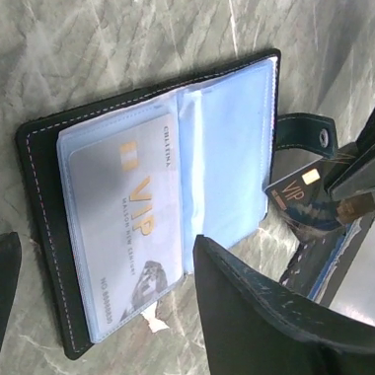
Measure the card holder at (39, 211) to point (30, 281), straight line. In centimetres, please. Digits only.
3.1
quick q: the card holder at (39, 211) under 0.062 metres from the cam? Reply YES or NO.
NO
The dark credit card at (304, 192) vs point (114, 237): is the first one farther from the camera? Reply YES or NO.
YES
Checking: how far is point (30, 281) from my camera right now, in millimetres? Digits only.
156
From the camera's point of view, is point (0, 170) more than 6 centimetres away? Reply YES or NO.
YES
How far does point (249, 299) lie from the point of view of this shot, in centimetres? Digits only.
9.1
